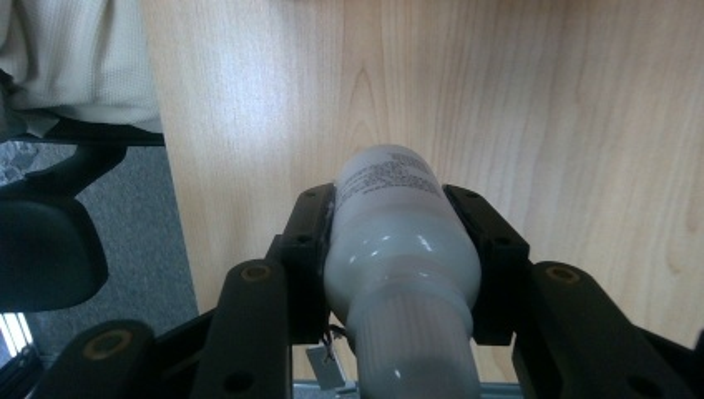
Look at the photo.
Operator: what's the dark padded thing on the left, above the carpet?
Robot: a chair armrest
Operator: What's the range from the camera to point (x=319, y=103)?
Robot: 218 mm
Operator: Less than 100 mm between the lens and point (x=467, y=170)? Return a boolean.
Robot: False
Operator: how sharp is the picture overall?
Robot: a bit soft and grainy
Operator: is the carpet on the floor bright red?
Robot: no, the carpet is a bluish grey.
